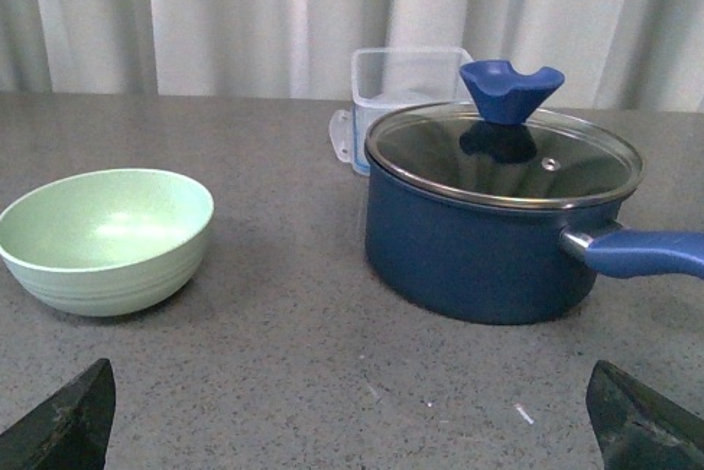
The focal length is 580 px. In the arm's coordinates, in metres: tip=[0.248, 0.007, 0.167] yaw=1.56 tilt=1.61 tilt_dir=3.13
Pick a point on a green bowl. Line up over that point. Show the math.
Green bowl: pixel (101, 240)
Spot straight below the gripper: below the image
Gap right in the image: about -0.152 m
Gap up in the image: about 0.292 m
Image right, in the arm's axes = (cos(yaw), sin(yaw)) = (cos(1.56), sin(1.56)) = (0.011, 1.000)
Image up, in the arm's axes = (-sin(yaw), cos(yaw)) = (-1.000, 0.011)
Move = gap right * image right + gap up * image up = -0.152 * (0.011, 1.000) + 0.292 * (-1.000, 0.011) = (-0.294, -0.149) m
New position = tip + move = (0.248, 0.007) + (-0.294, -0.149) = (-0.046, -0.142) m
Distance to move = sqrt((-0.294)^2 + (-0.149)^2) = 0.330 m
Lined up already (within 0.02 m)? 0.330 >= 0.02, so no
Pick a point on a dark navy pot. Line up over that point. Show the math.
Dark navy pot: pixel (502, 214)
Spot straight below the gripper: below the image
Gap right in the image: about 0.103 m
Gap up in the image: about 0.207 m
Image right, in the arm's axes = (cos(yaw), sin(yaw)) = (cos(1.56), sin(1.56)) = (0.011, 1.000)
Image up, in the arm's axes = (-sin(yaw), cos(yaw)) = (-1.000, 0.011)
Move = gap right * image right + gap up * image up = 0.103 * (0.011, 1.000) + 0.207 * (-1.000, 0.011) = (-0.206, 0.105) m
New position = tip + move = (0.248, 0.007) + (-0.206, 0.105) = (0.042, 0.112) m
Distance to move = sqrt((-0.206)^2 + 0.105^2) = 0.231 m
Lined up already (within 0.02 m)? 0.231 >= 0.02, so no
